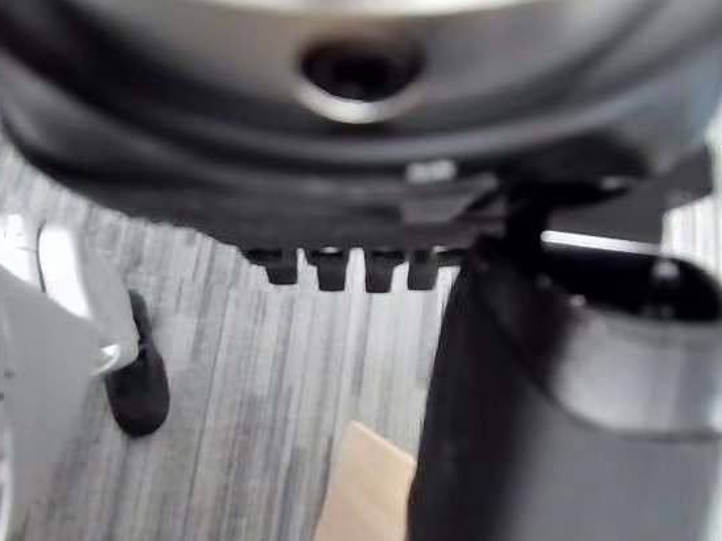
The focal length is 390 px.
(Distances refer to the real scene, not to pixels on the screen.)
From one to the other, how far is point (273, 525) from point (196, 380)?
0.246 meters

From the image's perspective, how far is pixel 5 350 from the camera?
14.0 centimetres

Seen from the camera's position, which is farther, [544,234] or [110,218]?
[110,218]

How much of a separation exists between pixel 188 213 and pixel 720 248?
52.49 inches

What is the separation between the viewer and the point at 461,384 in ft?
0.156

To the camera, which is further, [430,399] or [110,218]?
[110,218]

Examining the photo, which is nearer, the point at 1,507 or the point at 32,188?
the point at 1,507

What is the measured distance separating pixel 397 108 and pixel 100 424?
60.6 centimetres

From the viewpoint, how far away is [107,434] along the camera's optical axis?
0.495 meters

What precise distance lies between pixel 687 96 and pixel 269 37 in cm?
4.3

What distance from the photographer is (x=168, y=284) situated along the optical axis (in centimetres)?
54.1

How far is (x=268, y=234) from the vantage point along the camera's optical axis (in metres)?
0.071

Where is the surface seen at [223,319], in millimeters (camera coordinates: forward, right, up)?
(561, -199, -74)

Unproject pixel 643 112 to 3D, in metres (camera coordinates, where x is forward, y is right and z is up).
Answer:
(0.043, 0.030, 0.017)

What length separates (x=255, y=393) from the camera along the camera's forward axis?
1.857 ft

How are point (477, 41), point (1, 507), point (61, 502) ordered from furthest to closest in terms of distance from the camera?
1. point (61, 502)
2. point (1, 507)
3. point (477, 41)

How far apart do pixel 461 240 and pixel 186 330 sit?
1.769 ft

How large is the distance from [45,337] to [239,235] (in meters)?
0.159

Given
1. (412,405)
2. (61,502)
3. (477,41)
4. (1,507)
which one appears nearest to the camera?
(477,41)

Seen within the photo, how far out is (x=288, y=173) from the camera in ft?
0.153

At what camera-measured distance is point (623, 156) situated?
0.150 ft

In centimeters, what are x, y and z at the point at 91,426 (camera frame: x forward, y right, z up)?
(49.1, -34.7, -20.3)

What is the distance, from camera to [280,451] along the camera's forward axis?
570 mm
